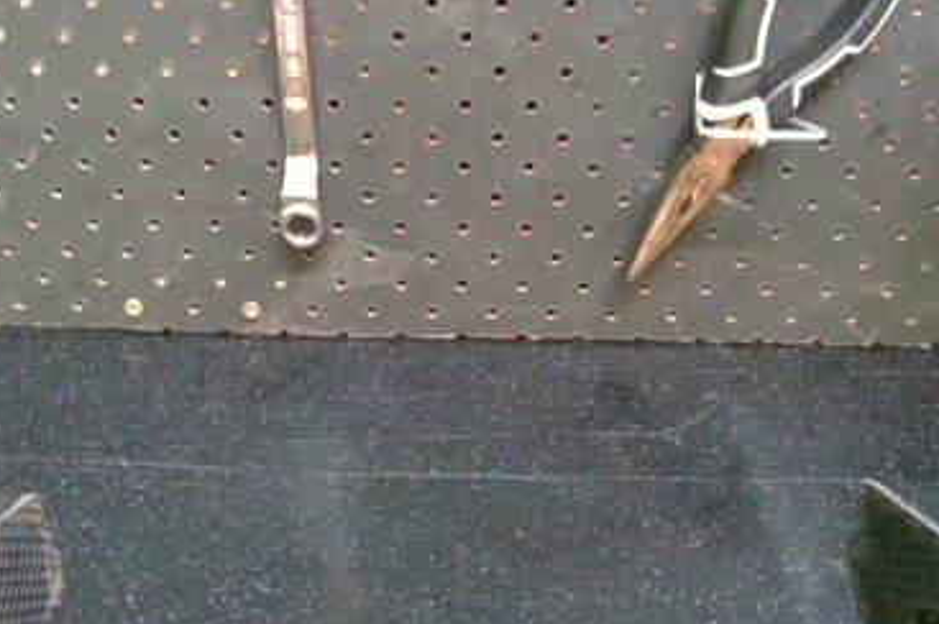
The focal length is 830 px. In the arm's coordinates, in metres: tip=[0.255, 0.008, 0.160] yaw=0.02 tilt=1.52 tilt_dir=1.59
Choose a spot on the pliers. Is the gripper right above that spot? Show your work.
Pliers: pixel (748, 34)
Spot straight below the gripper: below the picture
Gap right in the picture ≈ 0.100 m
Gap up in the picture ≈ 0.236 m
Picture right, in the arm's axes = (cos(yaw), sin(yaw)) = (cos(0.02), sin(0.02)) = (1.000, 0.020)
Picture up, in the arm's axes = (-sin(yaw), cos(yaw)) = (-0.020, 1.000)
Move = gap right · picture right + gap up · picture up = 0.100 · (1.000, 0.020) + 0.236 · (-0.020, 1.000) = (0.095, 0.238) m
Target = tip + move = (0.255, 0.008) + (0.095, 0.238) = (0.350, 0.246) m
Length of the move = √(0.095² + 0.238²) = 0.256 m
Lined up (within 0.02 m)? 0.256 ≥ 0.02, so no
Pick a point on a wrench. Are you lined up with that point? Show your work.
Wrench: pixel (287, 14)
Spot straight below the gripper: below the picture
Gap right in the picture ≈ -0.068 m
Gap up in the picture ≈ 0.235 m
Picture right, in the arm's axes = (cos(yaw), sin(yaw)) = (cos(0.02), sin(0.02)) = (1.000, 0.020)
Picture up, in the arm's axes = (-sin(yaw), cos(yaw)) = (-0.020, 1.000)
Move = gap right · picture right + gap up · picture up = -0.068 · (1.000, 0.020) + 0.235 · (-0.020, 1.000) = (-0.073, 0.234) m
Target = tip + move = (0.255, 0.008) + (-0.073, 0.234) = (0.182, 0.242) m
Length of the move = √((-0.073)² + 0.234²) = 0.245 m
Lined up (within 0.02 m)? 0.245 ≥ 0.02, so no
